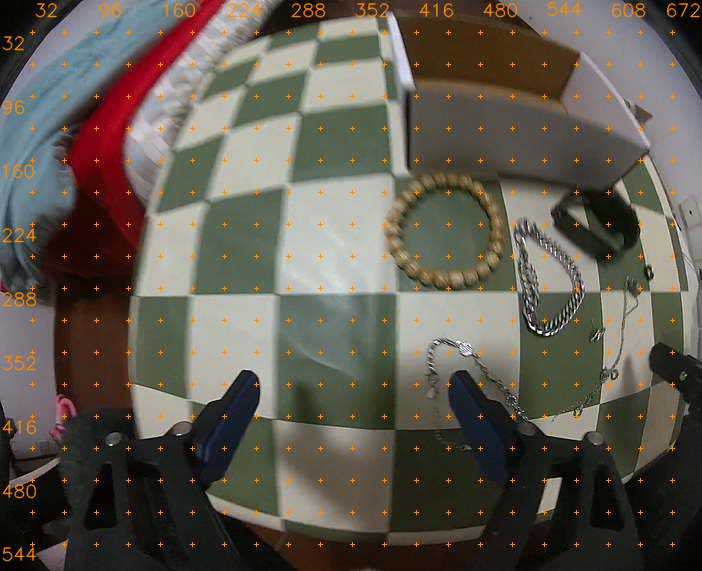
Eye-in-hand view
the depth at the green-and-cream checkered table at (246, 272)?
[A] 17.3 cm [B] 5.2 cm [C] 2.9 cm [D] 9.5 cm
[A]

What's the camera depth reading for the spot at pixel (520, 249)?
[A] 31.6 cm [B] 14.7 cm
[B]

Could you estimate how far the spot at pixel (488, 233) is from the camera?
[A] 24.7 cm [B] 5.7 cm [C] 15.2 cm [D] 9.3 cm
[C]

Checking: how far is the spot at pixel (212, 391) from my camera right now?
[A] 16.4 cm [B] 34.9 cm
[A]

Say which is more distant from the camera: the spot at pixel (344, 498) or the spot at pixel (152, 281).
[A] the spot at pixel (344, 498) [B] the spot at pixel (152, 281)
[B]

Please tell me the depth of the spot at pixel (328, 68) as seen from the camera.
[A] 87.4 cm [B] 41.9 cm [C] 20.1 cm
[C]

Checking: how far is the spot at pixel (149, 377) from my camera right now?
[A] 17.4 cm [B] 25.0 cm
[A]

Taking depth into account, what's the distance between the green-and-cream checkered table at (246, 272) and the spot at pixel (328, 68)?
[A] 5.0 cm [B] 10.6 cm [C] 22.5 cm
[C]

